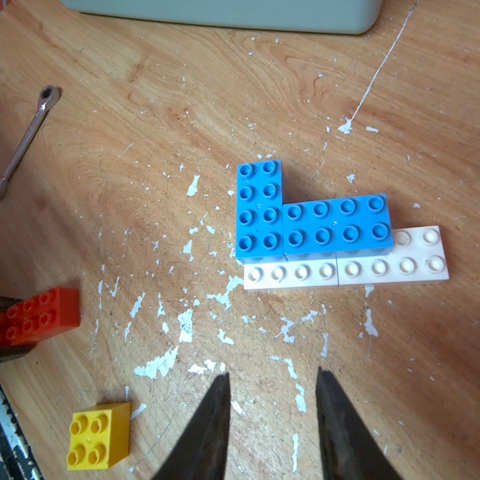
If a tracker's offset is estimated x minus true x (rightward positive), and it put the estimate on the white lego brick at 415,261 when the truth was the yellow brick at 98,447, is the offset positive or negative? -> positive
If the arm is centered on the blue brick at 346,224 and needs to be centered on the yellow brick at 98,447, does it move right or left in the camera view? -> left
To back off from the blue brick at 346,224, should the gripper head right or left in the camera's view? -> left
